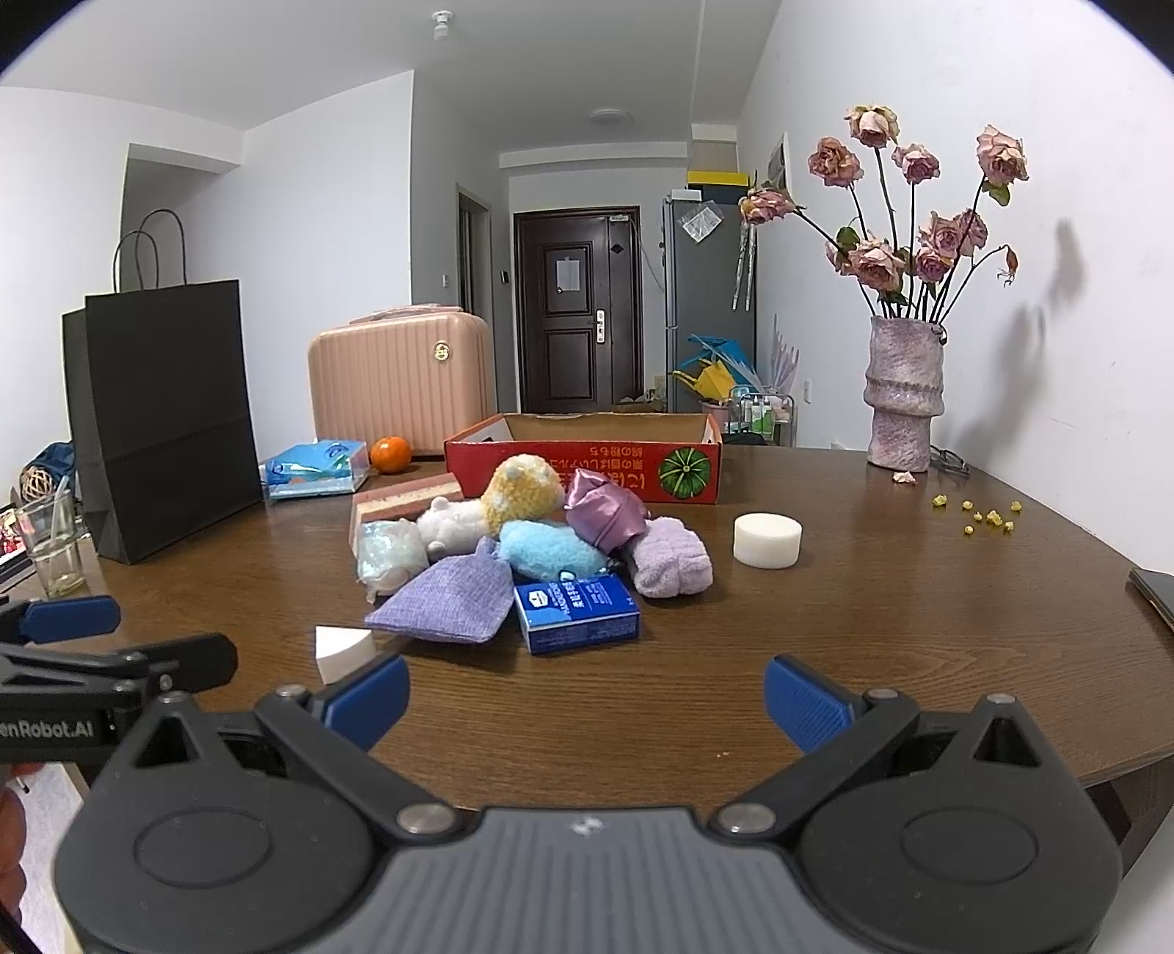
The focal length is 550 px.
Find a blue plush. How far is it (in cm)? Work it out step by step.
Location: (544, 551)
Opposite edges: (500, 547), (607, 558)
Size in the image = sqrt((607 - 500)^2 + (558 - 547)^2) = 108 px
Real size ≈ 8.2 cm
Depth = focal length * real size / size in the image = 550 * 8.2 / 108 = 41.8 cm
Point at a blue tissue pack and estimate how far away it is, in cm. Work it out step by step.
Location: (572, 614)
Opposite edges: (520, 621), (634, 601)
Size in the image = sqrt((634 - 520)^2 + (621 - 601)^2) = 116 px
Real size ≈ 7.6 cm
Depth = focal length * real size / size in the image = 550 * 7.6 / 116 = 36.0 cm
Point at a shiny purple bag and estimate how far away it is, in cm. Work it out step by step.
Location: (605, 511)
Opposite edges: (567, 492), (637, 534)
Size in the image = sqrt((637 - 567)^2 + (534 - 492)^2) = 82 px
Real size ≈ 6.2 cm
Depth = focal length * real size / size in the image = 550 * 6.2 / 82 = 41.6 cm
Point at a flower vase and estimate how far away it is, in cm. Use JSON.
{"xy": [902, 392], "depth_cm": 71.5}
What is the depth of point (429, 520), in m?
0.446
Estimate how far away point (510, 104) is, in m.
3.028
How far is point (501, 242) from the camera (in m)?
4.360
